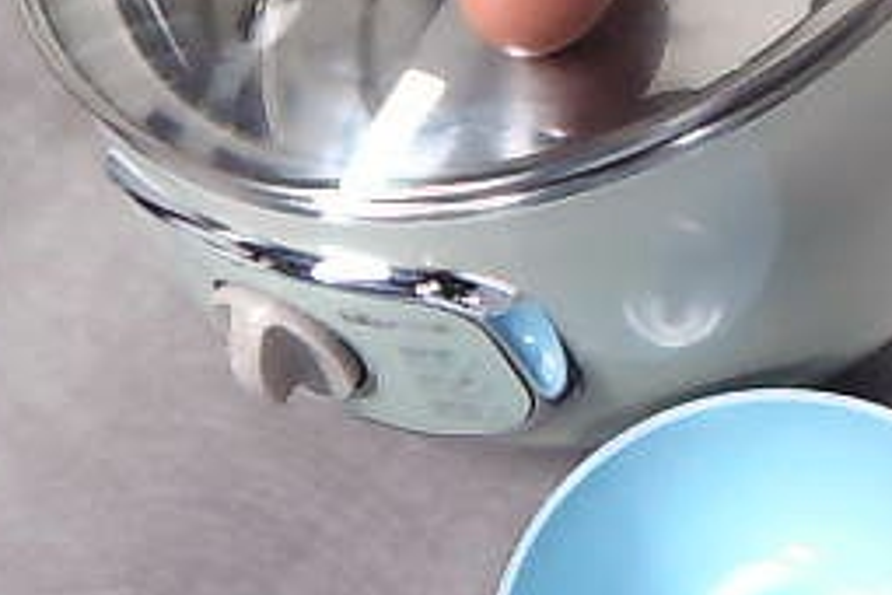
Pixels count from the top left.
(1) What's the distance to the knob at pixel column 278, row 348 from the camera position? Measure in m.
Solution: 0.356
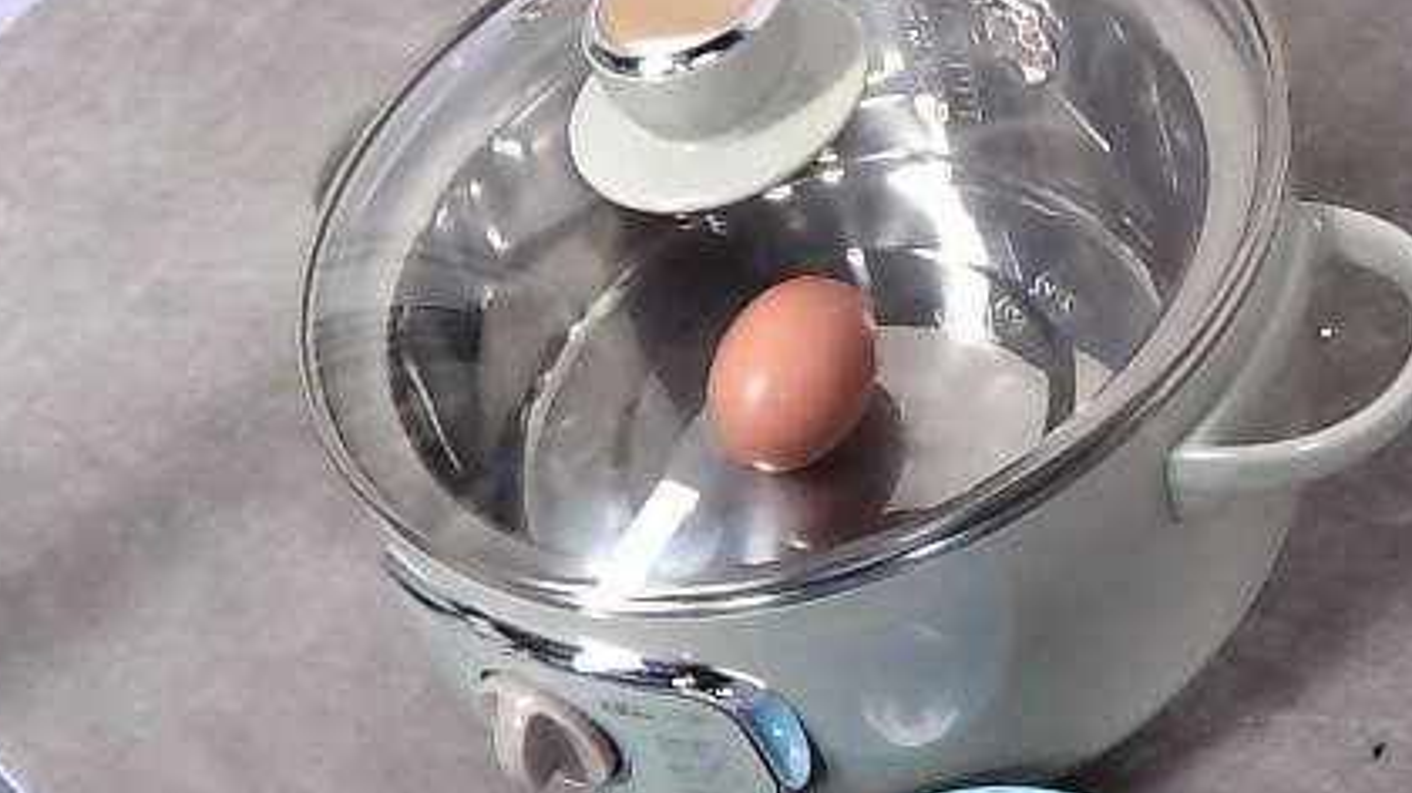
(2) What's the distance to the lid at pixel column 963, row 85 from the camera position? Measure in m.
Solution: 0.422
